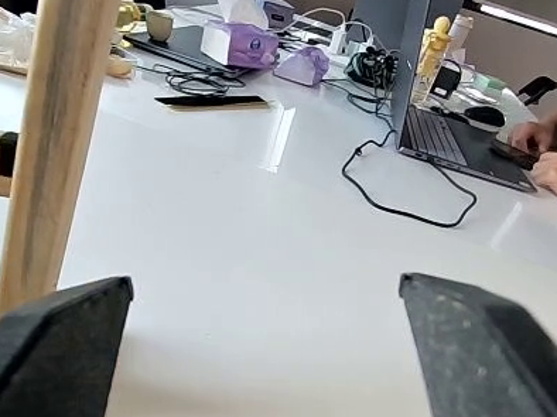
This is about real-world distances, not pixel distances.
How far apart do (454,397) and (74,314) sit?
2.68 inches

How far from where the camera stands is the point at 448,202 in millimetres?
499

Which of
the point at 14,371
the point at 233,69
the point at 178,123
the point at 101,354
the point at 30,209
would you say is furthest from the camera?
the point at 233,69

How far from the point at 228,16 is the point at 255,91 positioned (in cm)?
17.6

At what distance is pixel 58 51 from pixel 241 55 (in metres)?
0.654

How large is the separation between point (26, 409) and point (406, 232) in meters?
0.385

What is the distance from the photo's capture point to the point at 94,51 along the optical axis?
127 mm

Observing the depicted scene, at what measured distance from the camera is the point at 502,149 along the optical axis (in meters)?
0.737

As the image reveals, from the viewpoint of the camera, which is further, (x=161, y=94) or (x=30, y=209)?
(x=161, y=94)

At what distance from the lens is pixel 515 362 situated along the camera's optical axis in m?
0.058

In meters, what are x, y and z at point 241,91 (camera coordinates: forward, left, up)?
(0.655, 0.055, 0.170)

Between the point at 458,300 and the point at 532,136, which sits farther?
the point at 532,136

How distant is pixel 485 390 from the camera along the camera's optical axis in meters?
0.062

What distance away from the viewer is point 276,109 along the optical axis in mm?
619

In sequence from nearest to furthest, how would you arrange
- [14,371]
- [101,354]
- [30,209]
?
[14,371]
[101,354]
[30,209]

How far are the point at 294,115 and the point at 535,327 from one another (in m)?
0.576

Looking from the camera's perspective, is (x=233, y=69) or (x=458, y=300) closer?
(x=458, y=300)

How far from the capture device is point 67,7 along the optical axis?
120 millimetres

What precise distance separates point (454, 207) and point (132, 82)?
0.424 metres

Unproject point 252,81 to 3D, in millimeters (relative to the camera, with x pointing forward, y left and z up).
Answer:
(707, 41, 198)

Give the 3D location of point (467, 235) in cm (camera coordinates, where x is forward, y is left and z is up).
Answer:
(43.8, -19.3, -2.8)

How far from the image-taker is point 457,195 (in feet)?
1.735

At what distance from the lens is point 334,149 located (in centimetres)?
54.6
